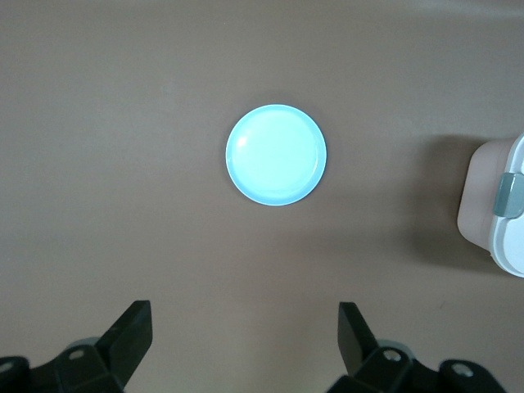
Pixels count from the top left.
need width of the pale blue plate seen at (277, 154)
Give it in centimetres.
18.9
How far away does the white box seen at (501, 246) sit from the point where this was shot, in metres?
0.472
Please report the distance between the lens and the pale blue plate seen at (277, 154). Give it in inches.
23.5
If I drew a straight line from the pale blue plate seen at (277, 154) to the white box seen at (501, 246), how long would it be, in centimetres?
38.8
